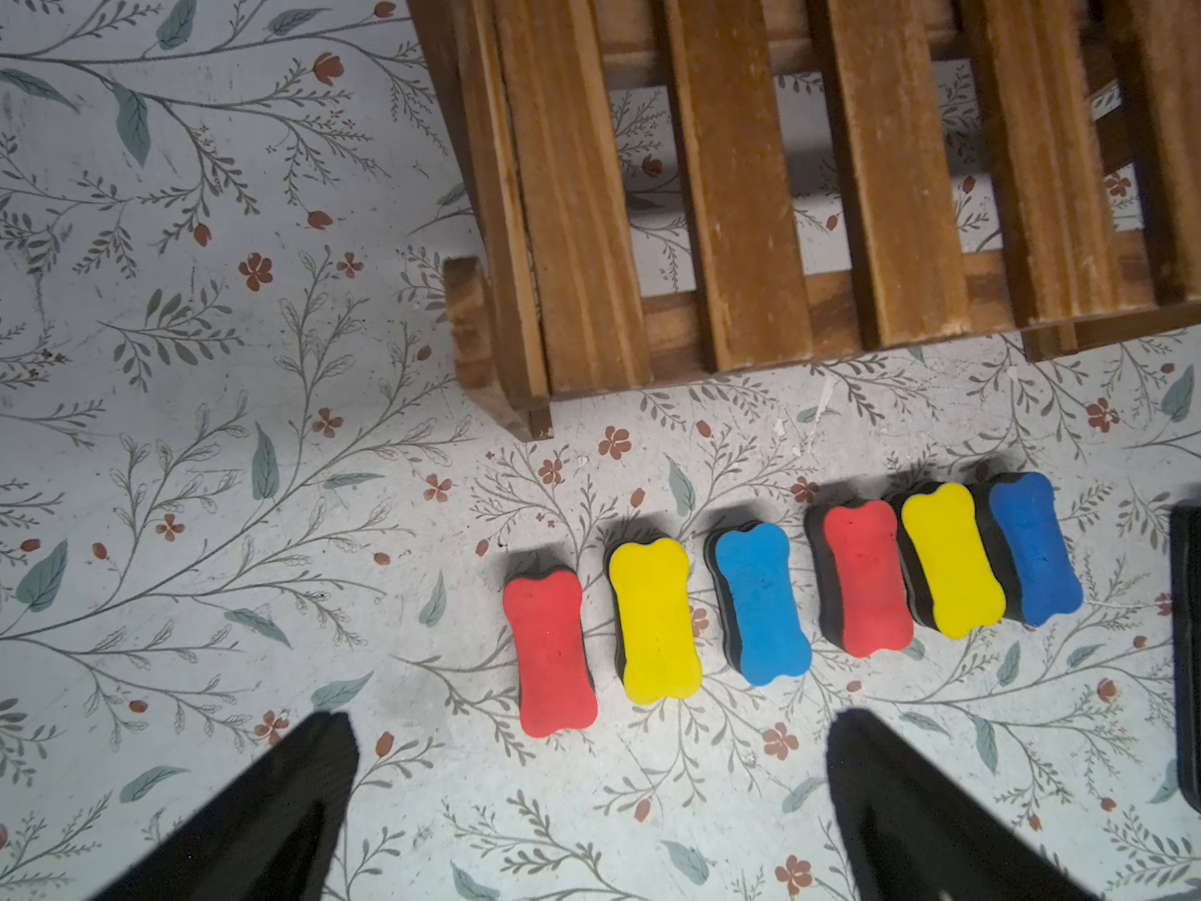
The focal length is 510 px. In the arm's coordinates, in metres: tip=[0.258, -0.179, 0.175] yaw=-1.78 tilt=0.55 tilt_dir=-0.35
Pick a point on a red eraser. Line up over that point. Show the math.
Red eraser: at (540, 602)
Where the gripper would land: (557, 589)
Gap right in the picture ≈ -0.007 m
Gap up in the picture ≈ -0.005 m
Picture right, in the arm's axes = (cos(yaw), sin(yaw)) = (cos(-1.78), sin(-1.78)) = (-0.208, -0.978)
Picture up, in the arm's axes = (-sin(yaw), cos(yaw)) = (0.978, -0.208)
Move = gap right * picture right + gap up * picture up = -0.007 * (-0.208, -0.978) + (-0.005) * (0.978, -0.208) = (-0.003, 0.008) m
New position = tip + move = (0.258, -0.179) + (-0.003, 0.008) = (0.255, -0.171) m
Distance to move = sqrt((-0.003)^2 + 0.008^2) = 0.009 m
Lined up to begin with (within 0.02 m)? 0.009 < 0.02, so yes
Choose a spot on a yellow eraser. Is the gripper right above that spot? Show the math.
Yellow eraser: at (645, 568)
Where the gripper would land: (557, 589)
Gap right in the picture ≈ 0.042 m
Gap up in the picture ≈ 0.009 m
Picture right, in the arm's axes = (cos(yaw), sin(yaw)) = (cos(-1.78), sin(-1.78)) = (-0.208, -0.978)
Picture up, in the arm's axes = (-sin(yaw), cos(yaw)) = (0.978, -0.208)
Move = gap right * picture right + gap up * picture up = 0.042 * (-0.208, -0.978) + 0.009 * (0.978, -0.208) = (0.000, -0.043) m
New position = tip + move = (0.258, -0.179) + (0.000, -0.043) = (0.258, -0.222) m
Distance to move = sqrt(0.000^2 + (-0.043)^2) = 0.043 m
Lined up (within 0.02 m)? 0.043 >= 0.02, so no
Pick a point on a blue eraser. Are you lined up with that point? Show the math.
Blue eraser: at (766, 646)
Where the gripper would land: (557, 589)
Gap right in the picture ≈ 0.100 m
Gap up in the picture ≈ -0.027 m
Picture right, in the arm's axes = (cos(yaw), sin(yaw)) = (cos(-1.78), sin(-1.78)) = (-0.208, -0.978)
Picture up, in the arm's axes = (-sin(yaw), cos(yaw)) = (0.978, -0.208)
Move = gap right * picture right + gap up * picture up = 0.100 * (-0.208, -0.978) + (-0.027) * (0.978, -0.208) = (-0.047, -0.092) m
New position = tip + move = (0.258, -0.179) + (-0.047, -0.092) = (0.211, -0.271) m
Distance to move = sqrt((-0.047)^2 + (-0.092)^2) = 0.103 m
Lined up (within 0.02 m)? 0.103 >= 0.02, so no
